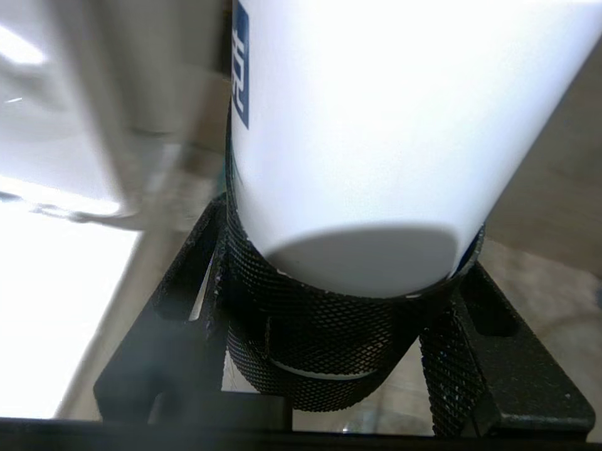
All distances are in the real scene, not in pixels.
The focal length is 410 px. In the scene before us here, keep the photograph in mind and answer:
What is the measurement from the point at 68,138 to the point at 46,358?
17.0cm

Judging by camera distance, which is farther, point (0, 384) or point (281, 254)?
point (0, 384)

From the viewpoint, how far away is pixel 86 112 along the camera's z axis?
0.221 m

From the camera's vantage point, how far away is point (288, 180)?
0.216 ft

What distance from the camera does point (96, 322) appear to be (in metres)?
0.311

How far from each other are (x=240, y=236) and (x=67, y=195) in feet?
0.890

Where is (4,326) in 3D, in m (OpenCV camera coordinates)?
(-0.225, 0.076, 0.293)

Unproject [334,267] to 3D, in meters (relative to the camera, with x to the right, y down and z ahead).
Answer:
(0.006, 0.007, 0.071)

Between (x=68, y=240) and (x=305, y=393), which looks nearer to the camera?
(x=305, y=393)

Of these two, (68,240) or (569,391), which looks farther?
(68,240)

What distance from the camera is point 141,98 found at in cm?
25.9

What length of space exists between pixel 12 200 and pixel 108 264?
0.095m

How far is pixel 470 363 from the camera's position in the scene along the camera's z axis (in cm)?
7.7

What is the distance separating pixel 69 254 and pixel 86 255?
0.041 feet

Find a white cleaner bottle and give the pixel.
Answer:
[383,126]

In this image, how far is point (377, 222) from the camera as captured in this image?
65mm

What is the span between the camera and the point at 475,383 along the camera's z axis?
0.246ft

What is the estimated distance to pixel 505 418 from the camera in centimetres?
6.6
